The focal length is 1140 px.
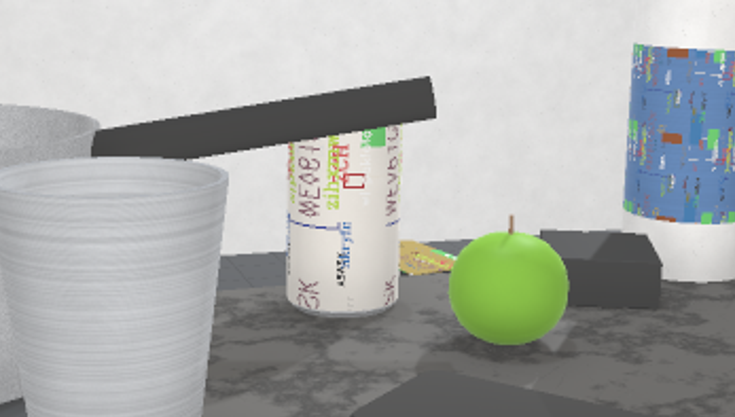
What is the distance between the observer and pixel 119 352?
0.436 m

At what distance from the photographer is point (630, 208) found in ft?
2.538

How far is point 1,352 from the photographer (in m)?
0.531

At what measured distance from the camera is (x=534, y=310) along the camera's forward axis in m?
0.591

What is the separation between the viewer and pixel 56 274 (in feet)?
1.400

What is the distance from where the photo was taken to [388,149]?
2.142ft
